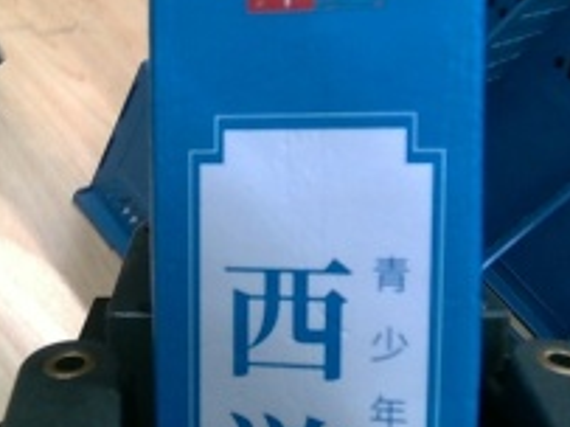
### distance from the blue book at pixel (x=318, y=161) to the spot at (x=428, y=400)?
28 millimetres

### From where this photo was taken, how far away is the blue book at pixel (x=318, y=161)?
64 millimetres

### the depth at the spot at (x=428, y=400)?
66 millimetres

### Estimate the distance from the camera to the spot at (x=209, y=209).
65 millimetres

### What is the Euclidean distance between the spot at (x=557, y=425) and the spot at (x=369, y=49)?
42 millimetres

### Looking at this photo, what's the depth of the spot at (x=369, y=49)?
63 millimetres

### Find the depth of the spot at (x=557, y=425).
64 millimetres

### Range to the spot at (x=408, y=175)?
64 millimetres

